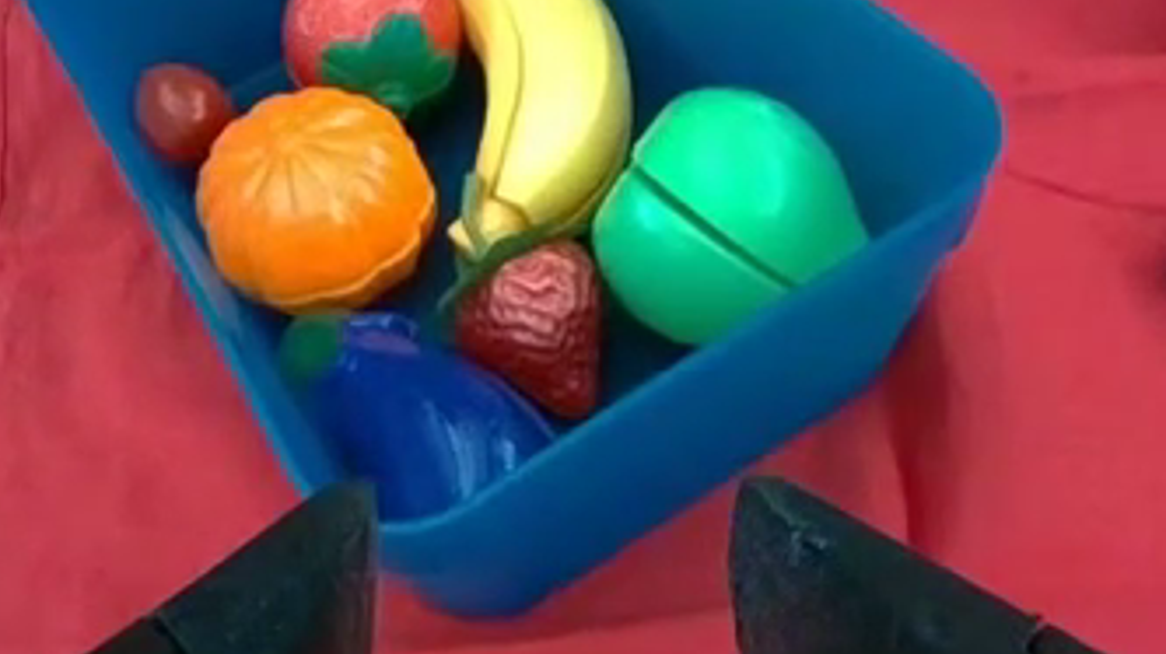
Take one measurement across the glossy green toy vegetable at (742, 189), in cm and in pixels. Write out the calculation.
Actual size ≈ 4.6 cm
Edge pixels: (606, 275), (820, 141)
Size in the image = √((820 − 606)² + (275 − 141)²) = 252 px
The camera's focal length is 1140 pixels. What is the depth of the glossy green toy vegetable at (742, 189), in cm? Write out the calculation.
Distance from the camera = focal length × actual size / size in the image = 1140 × 4.6 / 252 = 20.8 cm
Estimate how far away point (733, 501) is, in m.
0.221
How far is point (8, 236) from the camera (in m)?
0.296
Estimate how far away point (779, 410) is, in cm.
20.4
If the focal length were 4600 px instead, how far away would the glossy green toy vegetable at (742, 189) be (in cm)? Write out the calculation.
Distance from the camera = focal length × actual size / size in the image = 4600 × 4.6 / 252 = 84.0 cm
